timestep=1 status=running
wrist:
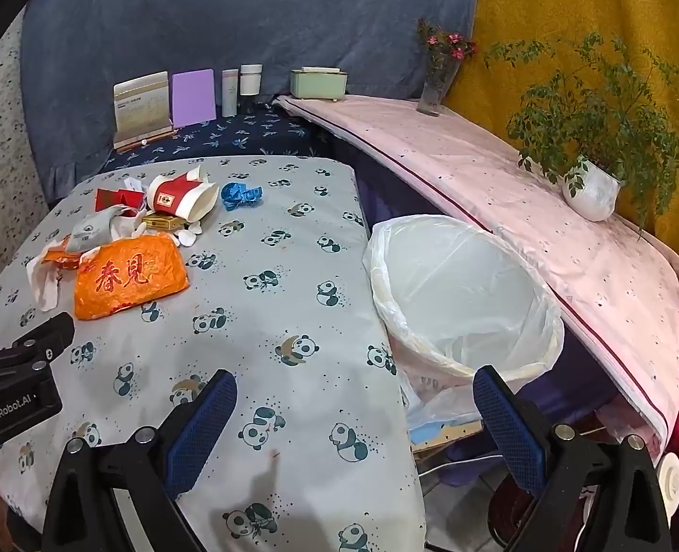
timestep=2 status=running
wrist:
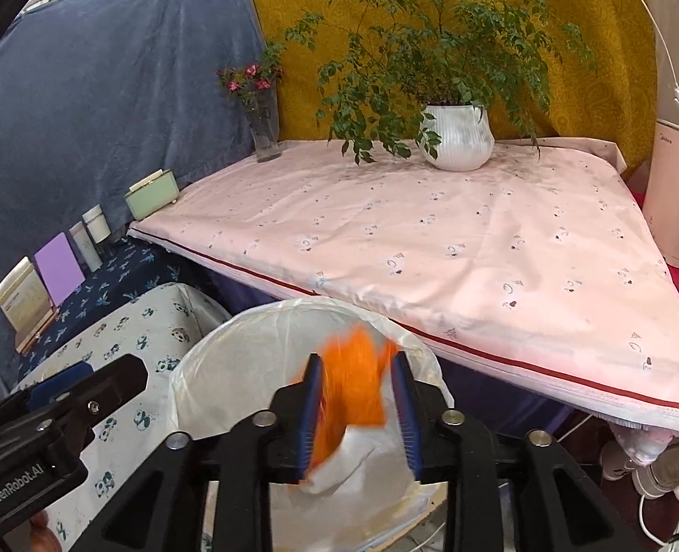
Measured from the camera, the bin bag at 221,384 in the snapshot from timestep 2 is 29.1 centimetres away.
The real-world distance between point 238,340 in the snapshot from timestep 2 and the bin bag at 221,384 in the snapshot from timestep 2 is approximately 5.3 centimetres.
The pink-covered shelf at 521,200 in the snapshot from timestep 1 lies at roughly 49.6 centimetres from the camera.
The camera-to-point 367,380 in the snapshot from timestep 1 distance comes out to 22.9 centimetres.
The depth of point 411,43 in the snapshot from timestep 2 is 38.7 centimetres.
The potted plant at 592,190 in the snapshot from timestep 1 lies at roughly 47.4 centimetres from the camera.
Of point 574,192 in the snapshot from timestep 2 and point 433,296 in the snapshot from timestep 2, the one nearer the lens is point 433,296 in the snapshot from timestep 2.
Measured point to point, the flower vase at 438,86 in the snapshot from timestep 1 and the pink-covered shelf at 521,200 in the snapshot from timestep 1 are 77.8 centimetres apart.
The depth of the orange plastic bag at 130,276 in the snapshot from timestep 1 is 25.0 centimetres.
